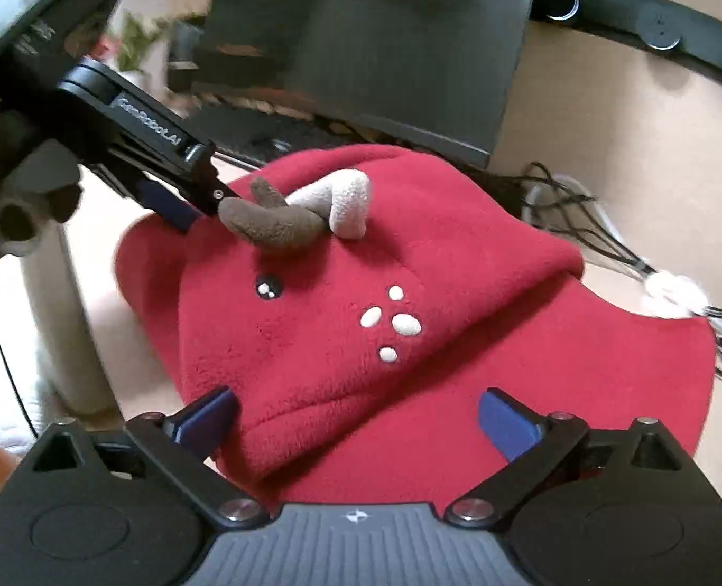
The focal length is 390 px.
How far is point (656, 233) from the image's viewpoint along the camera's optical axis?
437 mm

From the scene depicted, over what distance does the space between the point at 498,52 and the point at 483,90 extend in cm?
4.8

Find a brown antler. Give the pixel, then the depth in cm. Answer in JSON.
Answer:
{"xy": [267, 224], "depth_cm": 16.0}

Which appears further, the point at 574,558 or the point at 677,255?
the point at 677,255

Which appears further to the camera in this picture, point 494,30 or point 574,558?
point 494,30

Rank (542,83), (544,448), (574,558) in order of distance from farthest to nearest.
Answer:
(542,83) > (544,448) > (574,558)

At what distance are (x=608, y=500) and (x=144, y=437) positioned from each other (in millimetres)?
95

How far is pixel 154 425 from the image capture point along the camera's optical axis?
0.085 metres

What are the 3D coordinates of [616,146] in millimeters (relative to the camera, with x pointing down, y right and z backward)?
(-211, 361, -448)

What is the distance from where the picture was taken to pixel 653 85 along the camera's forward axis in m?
0.381

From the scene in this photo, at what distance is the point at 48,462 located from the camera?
62 mm

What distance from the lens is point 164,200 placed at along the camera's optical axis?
21.2 centimetres

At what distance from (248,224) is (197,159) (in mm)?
51

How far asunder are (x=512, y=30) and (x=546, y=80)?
0.648 feet

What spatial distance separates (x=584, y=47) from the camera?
42.7cm

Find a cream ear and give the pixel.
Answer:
(346, 203)

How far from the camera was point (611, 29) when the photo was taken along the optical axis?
1.257ft

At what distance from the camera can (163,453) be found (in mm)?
71

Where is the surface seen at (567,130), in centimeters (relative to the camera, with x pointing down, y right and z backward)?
(-24.0, 30.2, -48.8)
